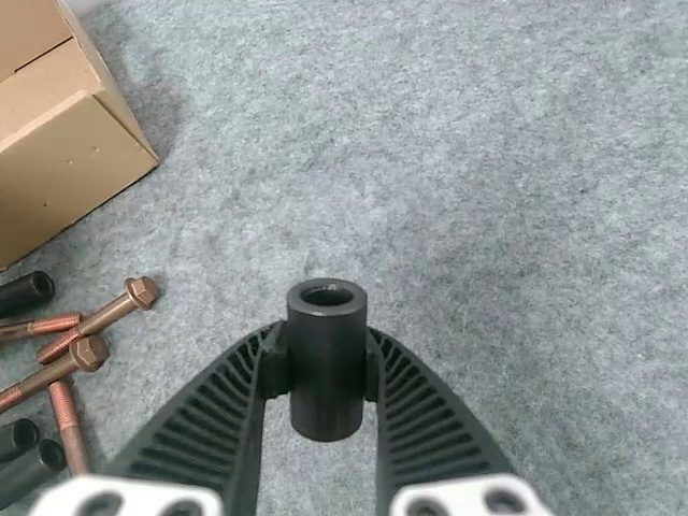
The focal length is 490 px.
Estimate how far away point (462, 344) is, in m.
0.228
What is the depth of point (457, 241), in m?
0.251
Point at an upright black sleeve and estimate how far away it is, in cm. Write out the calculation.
Location: (326, 377)
Edges: (325, 280), (325, 441)
Size in the image = 441 - 280 = 161 px
True size: about 4.1 cm
Depth = focal length * true size / size in the image = 490 * 4.1 / 161 = 12.5 cm
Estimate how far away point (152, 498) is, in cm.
7.3
